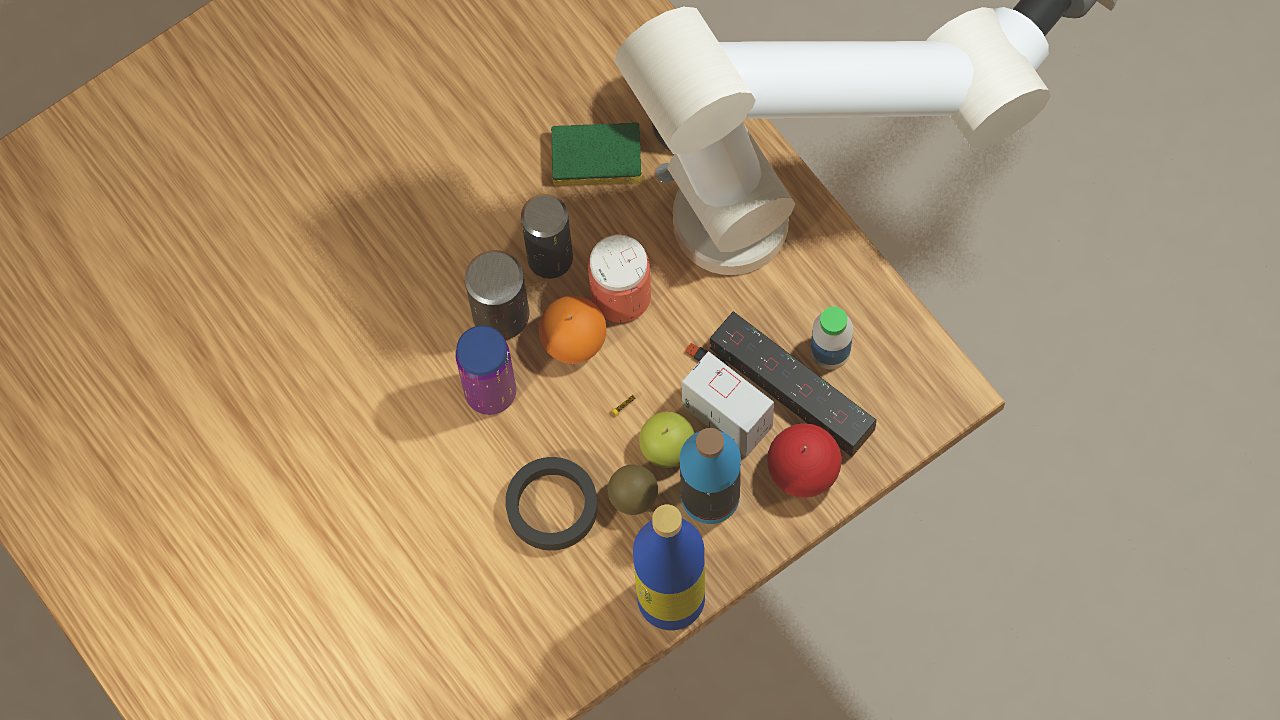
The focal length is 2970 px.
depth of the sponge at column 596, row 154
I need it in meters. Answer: about 3.48 m
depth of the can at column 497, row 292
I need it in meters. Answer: about 3.32 m
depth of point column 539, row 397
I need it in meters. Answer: about 3.40 m
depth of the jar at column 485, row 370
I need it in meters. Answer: about 3.26 m
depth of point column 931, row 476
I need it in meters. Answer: about 4.31 m
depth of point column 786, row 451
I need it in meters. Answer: about 3.30 m
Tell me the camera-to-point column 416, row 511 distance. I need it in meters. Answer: about 3.36 m
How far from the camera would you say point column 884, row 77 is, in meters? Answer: about 3.09 m
